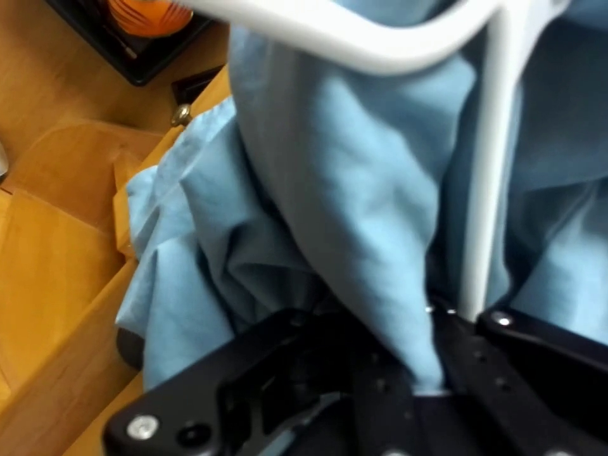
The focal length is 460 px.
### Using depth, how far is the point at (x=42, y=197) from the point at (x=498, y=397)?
55.2cm

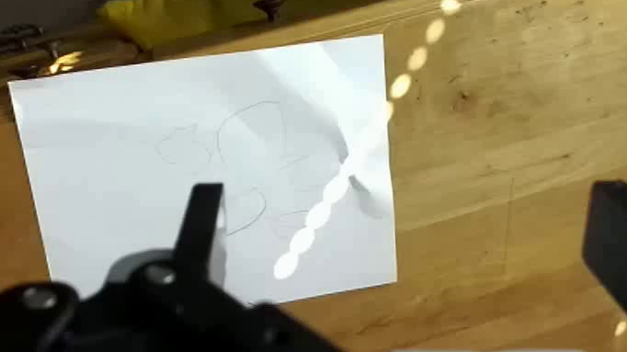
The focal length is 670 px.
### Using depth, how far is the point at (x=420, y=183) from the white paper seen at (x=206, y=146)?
18.3cm

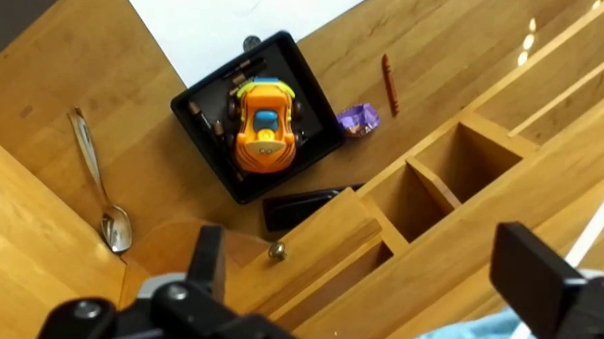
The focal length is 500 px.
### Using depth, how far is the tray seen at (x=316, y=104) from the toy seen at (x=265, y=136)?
9.4cm

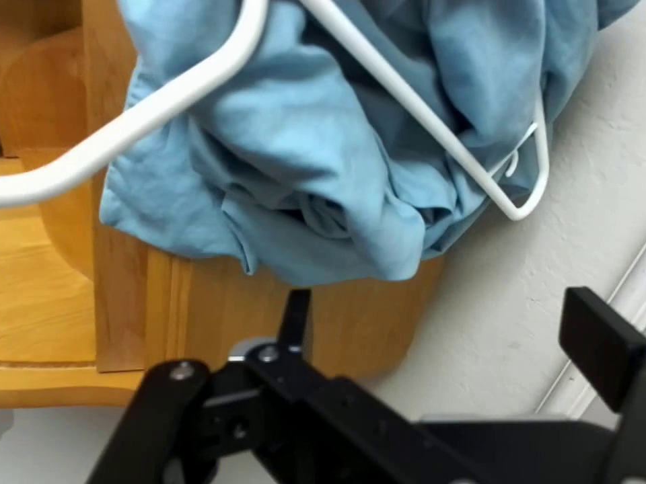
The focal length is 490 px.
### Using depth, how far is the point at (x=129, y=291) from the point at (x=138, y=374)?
7.1cm

